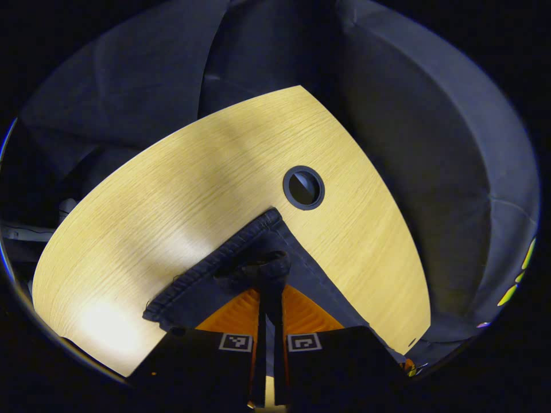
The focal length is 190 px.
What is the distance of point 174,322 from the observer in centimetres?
10.9

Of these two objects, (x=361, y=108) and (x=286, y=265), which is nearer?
(x=286, y=265)

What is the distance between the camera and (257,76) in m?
0.293

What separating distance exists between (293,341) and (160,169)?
0.171 m

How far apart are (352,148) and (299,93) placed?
126 mm

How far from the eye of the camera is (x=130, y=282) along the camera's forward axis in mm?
108

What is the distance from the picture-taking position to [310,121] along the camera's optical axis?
222mm

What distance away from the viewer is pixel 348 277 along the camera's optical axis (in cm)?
19.8

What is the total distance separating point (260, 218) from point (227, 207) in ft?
0.105

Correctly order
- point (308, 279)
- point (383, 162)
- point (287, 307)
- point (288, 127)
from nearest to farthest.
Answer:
point (287, 307) < point (308, 279) < point (288, 127) < point (383, 162)

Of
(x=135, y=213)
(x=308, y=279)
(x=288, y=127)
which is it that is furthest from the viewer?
(x=288, y=127)

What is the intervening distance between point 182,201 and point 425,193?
32.6cm

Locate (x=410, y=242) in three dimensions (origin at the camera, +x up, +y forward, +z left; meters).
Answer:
(-0.080, 0.284, -0.266)

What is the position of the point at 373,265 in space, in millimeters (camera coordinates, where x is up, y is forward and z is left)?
(-95, 223, -141)

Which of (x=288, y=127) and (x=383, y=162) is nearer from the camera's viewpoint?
(x=288, y=127)

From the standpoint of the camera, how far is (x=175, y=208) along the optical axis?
0.456ft

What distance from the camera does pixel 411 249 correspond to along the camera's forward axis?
283mm

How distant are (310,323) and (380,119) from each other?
0.895 feet

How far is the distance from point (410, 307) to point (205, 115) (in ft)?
2.501

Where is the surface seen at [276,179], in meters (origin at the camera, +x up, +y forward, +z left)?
(0.031, 0.183, -0.001)

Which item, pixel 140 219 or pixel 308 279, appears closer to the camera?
pixel 140 219

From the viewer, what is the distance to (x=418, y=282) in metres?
0.295

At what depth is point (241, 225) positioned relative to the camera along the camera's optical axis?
16.0 centimetres
